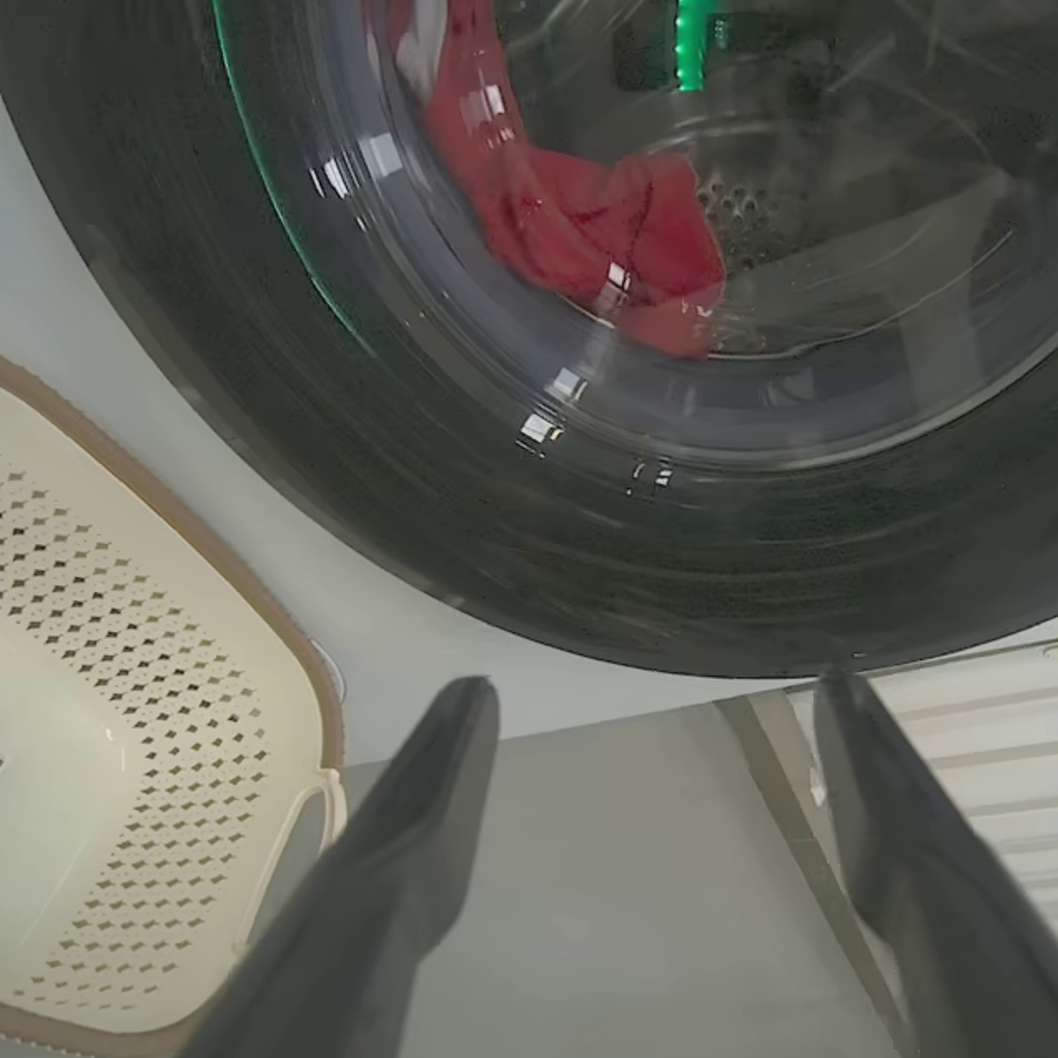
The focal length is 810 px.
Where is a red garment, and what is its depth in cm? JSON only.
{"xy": [598, 232], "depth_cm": 37.7}
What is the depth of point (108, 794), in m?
0.456
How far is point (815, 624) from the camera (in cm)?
35.8
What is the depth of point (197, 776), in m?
0.460
